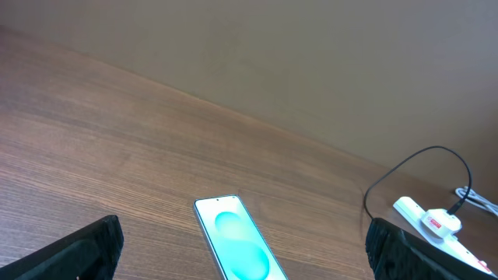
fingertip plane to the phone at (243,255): 127 millimetres.
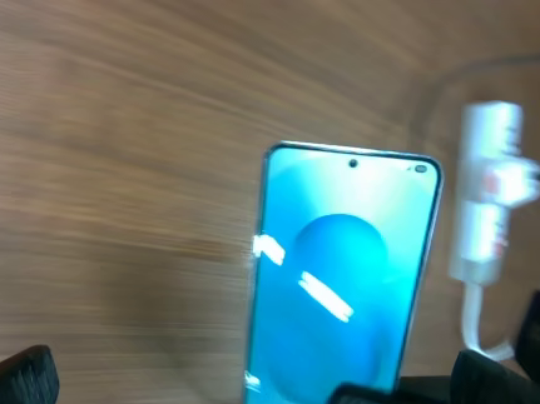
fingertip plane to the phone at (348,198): 77 millimetres.
